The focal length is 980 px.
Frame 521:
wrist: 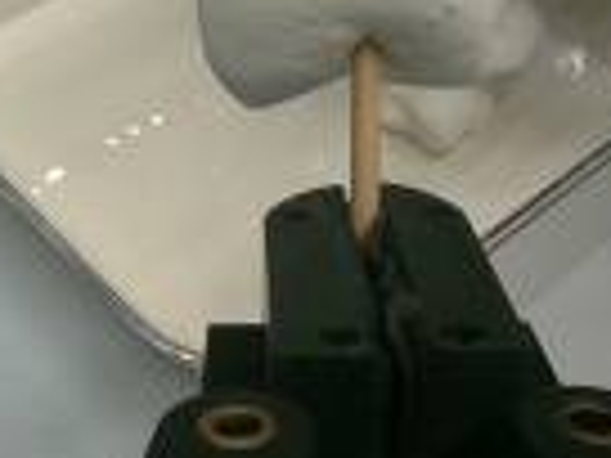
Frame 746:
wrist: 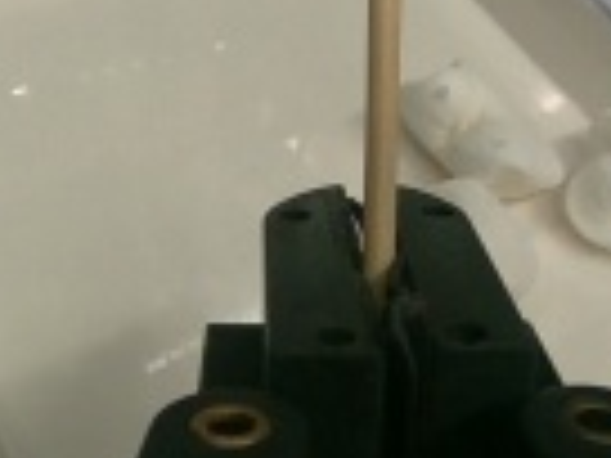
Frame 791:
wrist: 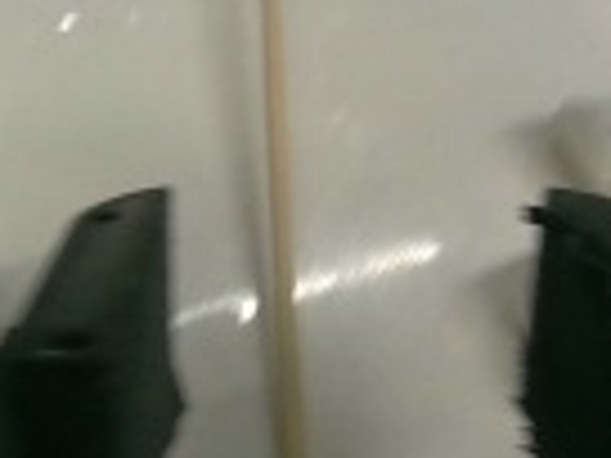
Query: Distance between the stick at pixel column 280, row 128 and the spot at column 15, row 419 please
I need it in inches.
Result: 3.6 in.
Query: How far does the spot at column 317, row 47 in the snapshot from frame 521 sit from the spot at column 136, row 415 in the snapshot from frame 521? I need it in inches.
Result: 3.8 in.
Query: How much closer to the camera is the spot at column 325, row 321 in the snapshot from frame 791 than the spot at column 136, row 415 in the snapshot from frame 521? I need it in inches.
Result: 1.9 in.
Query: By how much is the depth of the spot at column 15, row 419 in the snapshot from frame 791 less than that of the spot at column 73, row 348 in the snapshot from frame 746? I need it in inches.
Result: 3.4 in.
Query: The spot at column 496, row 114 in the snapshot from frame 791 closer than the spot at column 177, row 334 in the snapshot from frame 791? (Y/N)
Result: N.
